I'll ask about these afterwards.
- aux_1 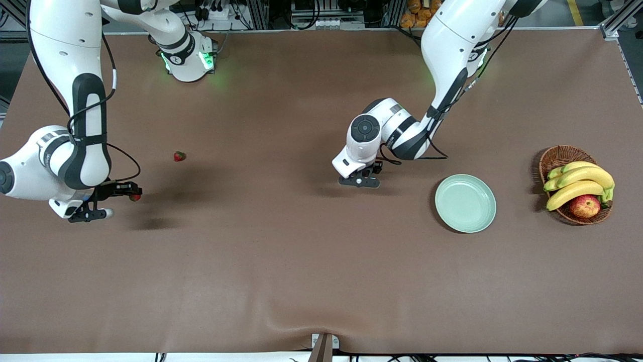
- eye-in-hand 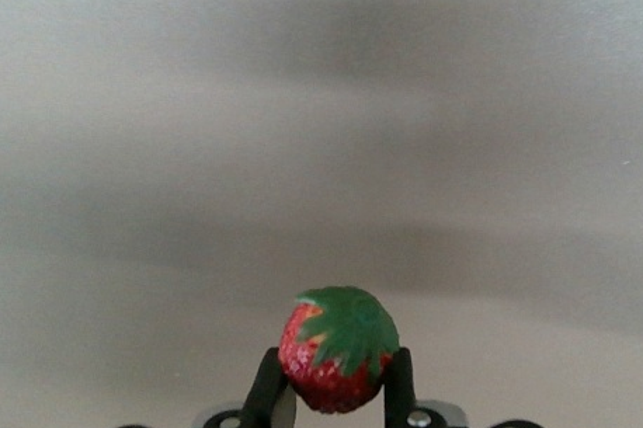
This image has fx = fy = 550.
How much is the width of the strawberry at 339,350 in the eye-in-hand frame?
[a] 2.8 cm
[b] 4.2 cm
a
